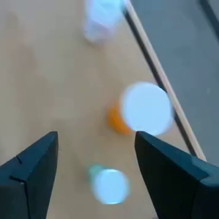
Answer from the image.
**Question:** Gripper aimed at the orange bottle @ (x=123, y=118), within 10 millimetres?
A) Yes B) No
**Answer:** B

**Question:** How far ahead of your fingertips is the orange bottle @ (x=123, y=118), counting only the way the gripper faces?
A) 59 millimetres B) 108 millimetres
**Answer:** A

